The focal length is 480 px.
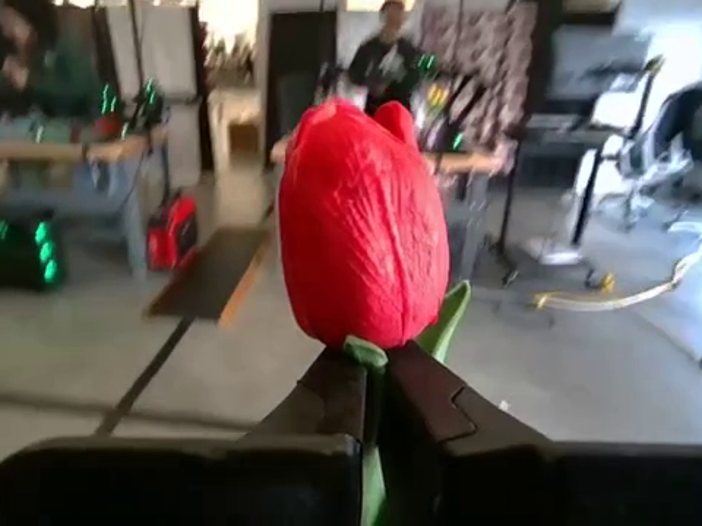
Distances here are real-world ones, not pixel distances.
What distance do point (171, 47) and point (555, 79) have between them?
3.48 m

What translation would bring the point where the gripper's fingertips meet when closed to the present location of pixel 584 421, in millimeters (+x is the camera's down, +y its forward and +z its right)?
(611, 1807, 919)

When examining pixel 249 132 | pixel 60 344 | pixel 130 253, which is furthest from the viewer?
pixel 249 132

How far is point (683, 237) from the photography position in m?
3.76

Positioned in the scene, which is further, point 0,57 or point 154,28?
point 154,28

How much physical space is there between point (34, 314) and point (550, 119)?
3151mm

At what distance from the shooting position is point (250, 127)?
5.11 metres

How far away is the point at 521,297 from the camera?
2.79m

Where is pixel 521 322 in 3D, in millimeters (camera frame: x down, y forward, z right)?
(320, 2600, 914)

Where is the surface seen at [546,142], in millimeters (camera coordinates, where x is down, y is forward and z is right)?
(-737, 2960, 1188)

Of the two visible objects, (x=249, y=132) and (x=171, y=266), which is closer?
(x=171, y=266)

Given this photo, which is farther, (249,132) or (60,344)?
(249,132)

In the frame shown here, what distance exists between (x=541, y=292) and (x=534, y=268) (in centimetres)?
33.6

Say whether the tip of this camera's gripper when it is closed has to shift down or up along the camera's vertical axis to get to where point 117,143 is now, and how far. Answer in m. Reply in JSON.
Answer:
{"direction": "up", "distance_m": 0.692}

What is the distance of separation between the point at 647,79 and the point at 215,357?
8.977 ft

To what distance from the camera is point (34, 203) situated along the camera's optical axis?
269.3cm

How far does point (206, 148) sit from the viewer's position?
4.92m

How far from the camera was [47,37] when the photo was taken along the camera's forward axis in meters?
2.56

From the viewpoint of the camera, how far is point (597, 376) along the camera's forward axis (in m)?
2.19

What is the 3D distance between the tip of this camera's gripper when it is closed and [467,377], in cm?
215.4

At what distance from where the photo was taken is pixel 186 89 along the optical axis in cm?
459.0

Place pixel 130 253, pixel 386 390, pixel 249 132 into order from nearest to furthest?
1. pixel 386 390
2. pixel 130 253
3. pixel 249 132

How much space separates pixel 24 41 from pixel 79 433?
222.0 centimetres

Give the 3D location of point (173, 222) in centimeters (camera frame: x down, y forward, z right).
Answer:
(-25.0, 289.4, -111.0)

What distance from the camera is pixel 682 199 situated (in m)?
4.10

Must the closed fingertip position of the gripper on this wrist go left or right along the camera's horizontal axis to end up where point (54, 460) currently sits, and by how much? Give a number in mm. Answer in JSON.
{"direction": "left", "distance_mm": 25}

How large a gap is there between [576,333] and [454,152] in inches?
46.39
